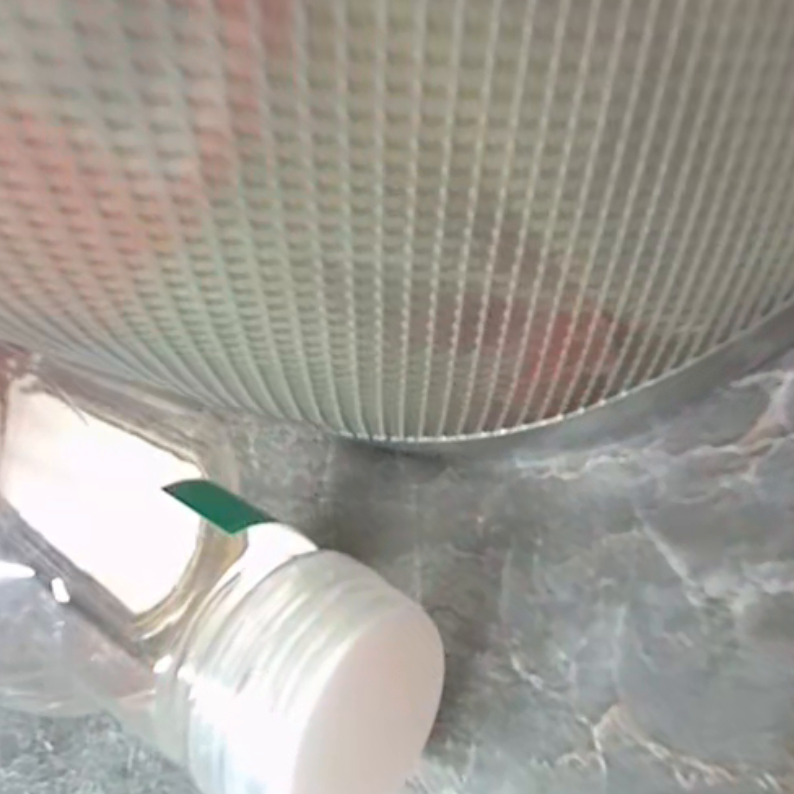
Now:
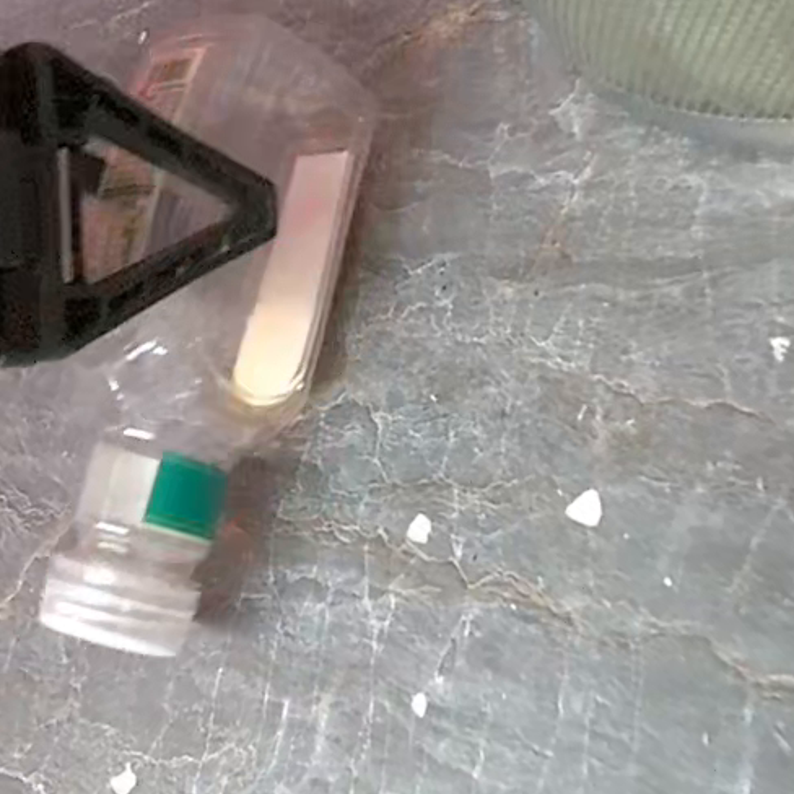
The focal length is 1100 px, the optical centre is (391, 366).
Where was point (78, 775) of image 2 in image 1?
out of view
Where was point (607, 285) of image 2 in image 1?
hidden
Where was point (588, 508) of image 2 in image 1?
out of view
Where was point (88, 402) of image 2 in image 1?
out of view
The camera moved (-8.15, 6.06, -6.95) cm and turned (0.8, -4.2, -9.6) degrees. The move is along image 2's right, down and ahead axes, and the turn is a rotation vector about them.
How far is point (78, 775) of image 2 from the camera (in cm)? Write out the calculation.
Match in image 1: out of view, so can't triangulate
Depth by eye ≈ 33.5 cm
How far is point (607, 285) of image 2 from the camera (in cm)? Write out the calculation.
Match in image 1: hidden, so can't triangulate
Depth by eye ≈ 29.6 cm
